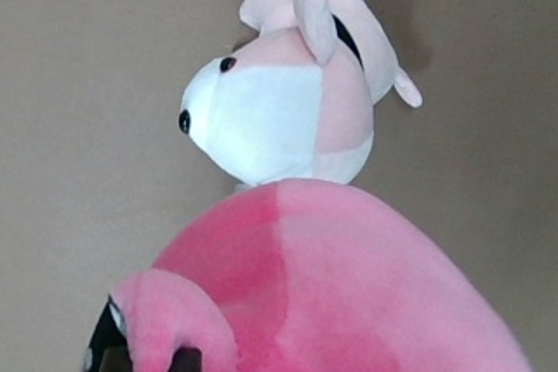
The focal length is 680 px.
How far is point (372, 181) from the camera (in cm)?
56.4
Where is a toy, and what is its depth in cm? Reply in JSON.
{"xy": [284, 108], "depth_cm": 37.5}
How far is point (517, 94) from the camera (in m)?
0.520
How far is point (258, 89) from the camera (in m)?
0.378
